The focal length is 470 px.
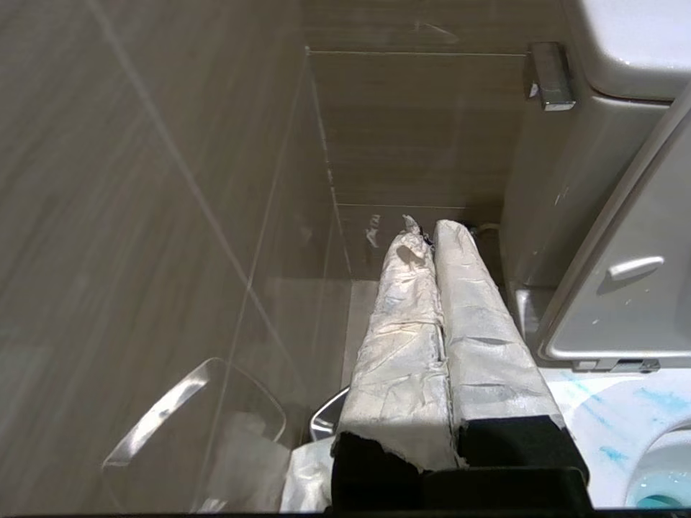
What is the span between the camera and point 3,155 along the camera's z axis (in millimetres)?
176

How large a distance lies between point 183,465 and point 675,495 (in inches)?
24.57

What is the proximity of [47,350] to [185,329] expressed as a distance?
0.394 ft

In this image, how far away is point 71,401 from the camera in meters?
0.209

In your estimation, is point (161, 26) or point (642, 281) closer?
point (161, 26)

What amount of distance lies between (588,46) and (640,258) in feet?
0.572

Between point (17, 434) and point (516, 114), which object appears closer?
point (17, 434)

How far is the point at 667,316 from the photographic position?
419 mm

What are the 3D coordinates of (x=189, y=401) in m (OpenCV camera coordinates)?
(-0.103, 0.095, 0.320)

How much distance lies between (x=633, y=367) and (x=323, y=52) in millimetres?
525

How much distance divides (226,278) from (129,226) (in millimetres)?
139

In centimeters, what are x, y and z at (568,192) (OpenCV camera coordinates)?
(20.0, -6.0, 40.0)

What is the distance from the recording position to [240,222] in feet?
1.376

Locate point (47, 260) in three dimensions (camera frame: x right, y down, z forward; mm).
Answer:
(-119, 1, 197)

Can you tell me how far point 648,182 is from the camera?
1.023 ft

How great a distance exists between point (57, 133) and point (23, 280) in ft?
0.203

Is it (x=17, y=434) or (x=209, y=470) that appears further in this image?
(x=209, y=470)

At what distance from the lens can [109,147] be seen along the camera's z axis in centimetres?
23.4

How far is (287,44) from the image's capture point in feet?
1.824

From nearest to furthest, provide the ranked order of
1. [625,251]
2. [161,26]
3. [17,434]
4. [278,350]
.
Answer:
[17,434]
[161,26]
[625,251]
[278,350]

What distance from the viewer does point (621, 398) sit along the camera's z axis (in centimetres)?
48.3

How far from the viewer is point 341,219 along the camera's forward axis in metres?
0.876

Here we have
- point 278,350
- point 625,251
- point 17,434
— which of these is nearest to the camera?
point 17,434
